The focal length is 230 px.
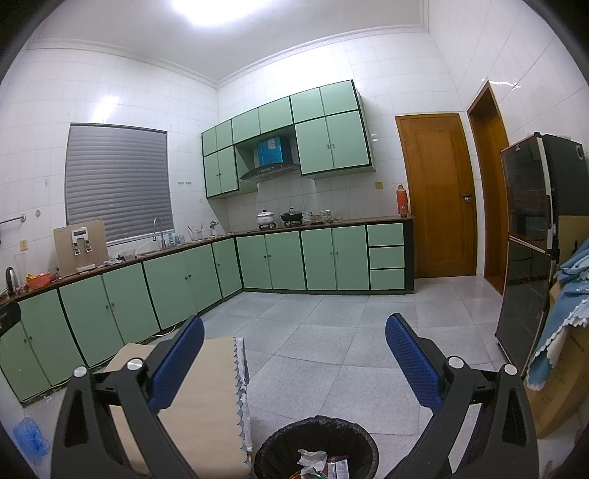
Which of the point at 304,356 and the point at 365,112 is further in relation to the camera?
the point at 365,112

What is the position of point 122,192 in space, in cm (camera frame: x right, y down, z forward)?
(-192.3, -64.7, 192.3)

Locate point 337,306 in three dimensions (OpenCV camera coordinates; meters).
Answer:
(0.429, 0.550, 2.194)

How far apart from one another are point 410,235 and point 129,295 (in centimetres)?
265.8

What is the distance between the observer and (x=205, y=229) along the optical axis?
120.92 inches

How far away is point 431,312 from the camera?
1663 millimetres

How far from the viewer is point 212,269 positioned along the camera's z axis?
251.2 cm

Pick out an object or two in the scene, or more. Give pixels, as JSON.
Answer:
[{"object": "dark fridge", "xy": [530, 250]}, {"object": "blue bag", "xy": [32, 439]}, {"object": "blue cloth", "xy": [563, 325]}, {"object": "round trash bin", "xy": [316, 448]}]

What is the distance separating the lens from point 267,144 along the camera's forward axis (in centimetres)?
271.4

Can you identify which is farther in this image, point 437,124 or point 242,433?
point 437,124

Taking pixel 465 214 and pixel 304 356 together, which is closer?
pixel 304 356

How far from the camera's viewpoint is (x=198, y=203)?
9.879ft

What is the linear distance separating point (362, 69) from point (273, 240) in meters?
2.658

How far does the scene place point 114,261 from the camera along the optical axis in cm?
153.4

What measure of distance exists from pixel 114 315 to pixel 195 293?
966mm

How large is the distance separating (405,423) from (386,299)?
1.492 metres

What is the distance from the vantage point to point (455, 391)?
58mm

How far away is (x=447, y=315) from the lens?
153.4 centimetres
